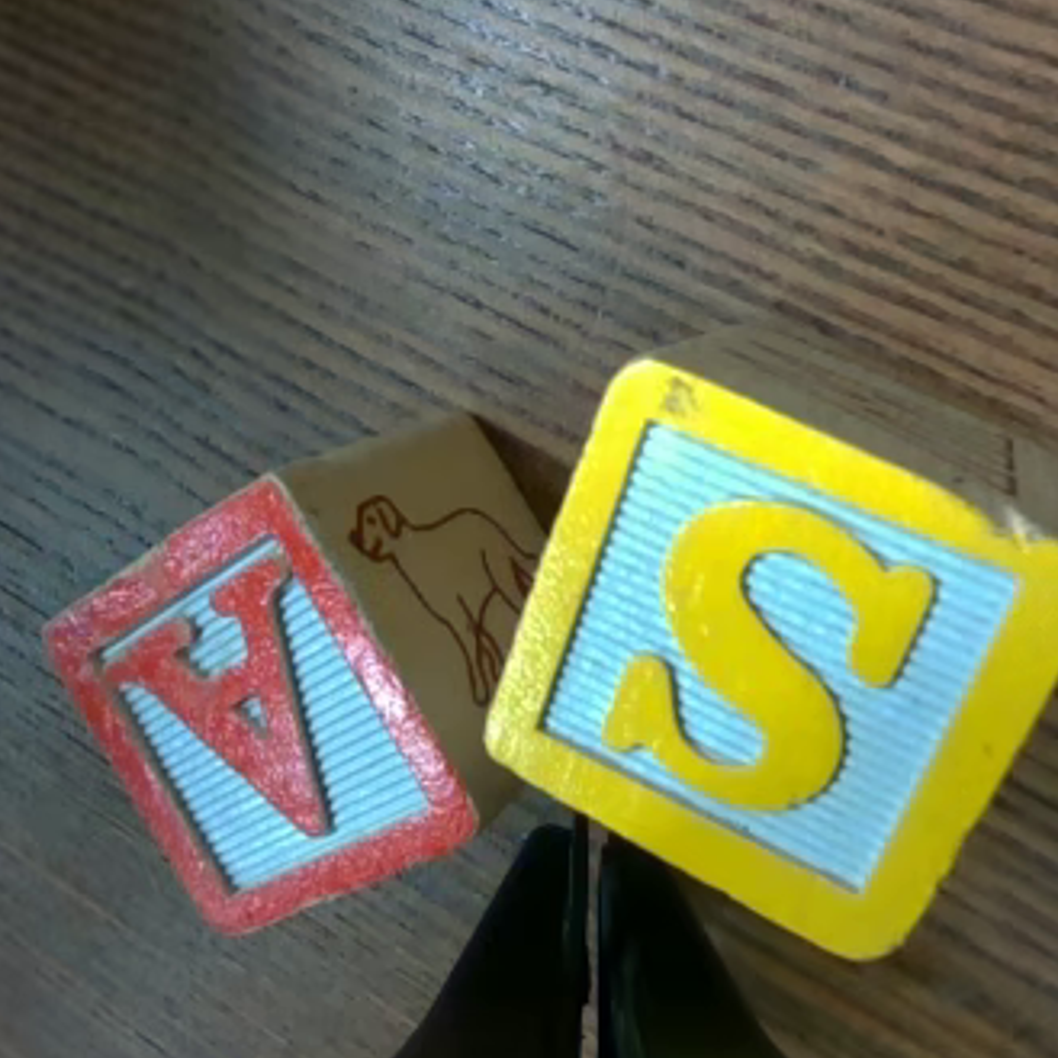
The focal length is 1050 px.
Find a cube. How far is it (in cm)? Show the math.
Position in the image: (818, 593)
Opposite edges: (566, 503), (1018, 742)
Apparent size = sqrt((1018 - 566)^2 + (742 - 503)^2) = 511 px
Actual size ≈ 2.9 cm
Depth = focal length * actual size / apparent size = 1050 * 2.9 / 511 = 6.0 cm
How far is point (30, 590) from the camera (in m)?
0.125
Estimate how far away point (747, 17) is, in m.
0.082
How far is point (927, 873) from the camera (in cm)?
6.1
